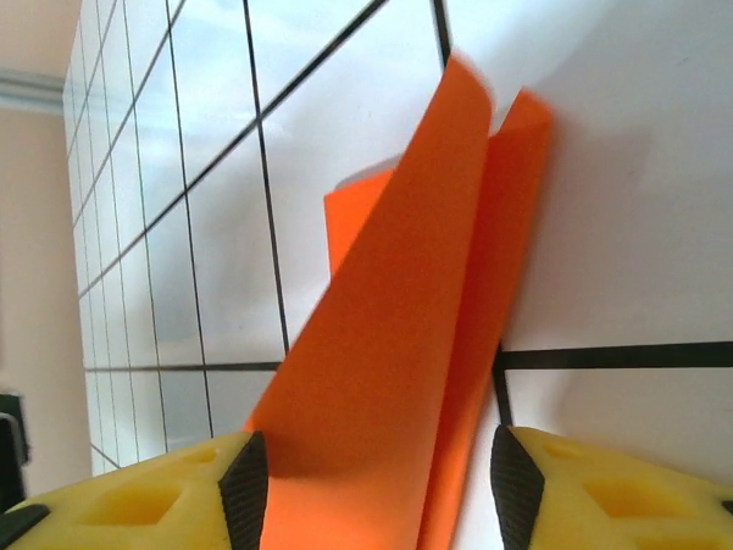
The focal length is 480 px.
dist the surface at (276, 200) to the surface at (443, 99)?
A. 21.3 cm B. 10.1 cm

B. 10.1 cm

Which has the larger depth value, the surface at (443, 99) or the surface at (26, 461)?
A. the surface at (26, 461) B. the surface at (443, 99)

A. the surface at (26, 461)

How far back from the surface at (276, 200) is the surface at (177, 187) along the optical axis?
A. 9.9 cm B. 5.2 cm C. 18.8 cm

A. 9.9 cm

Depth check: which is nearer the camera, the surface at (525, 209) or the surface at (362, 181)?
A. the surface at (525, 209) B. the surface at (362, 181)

A. the surface at (525, 209)

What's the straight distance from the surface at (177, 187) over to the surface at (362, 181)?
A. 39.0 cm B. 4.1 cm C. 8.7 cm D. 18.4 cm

D. 18.4 cm

